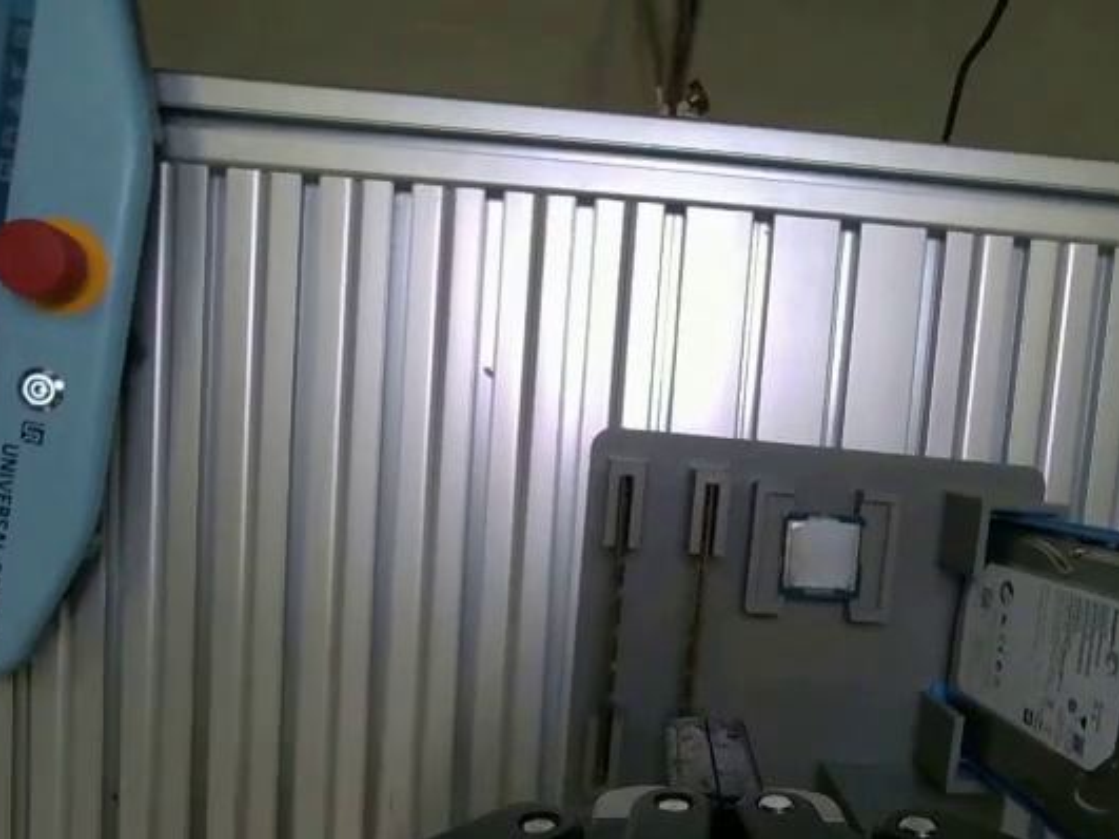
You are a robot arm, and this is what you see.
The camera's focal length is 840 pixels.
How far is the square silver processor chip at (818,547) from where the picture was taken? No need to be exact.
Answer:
~36 cm
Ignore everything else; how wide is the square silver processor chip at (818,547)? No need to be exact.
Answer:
~3 cm
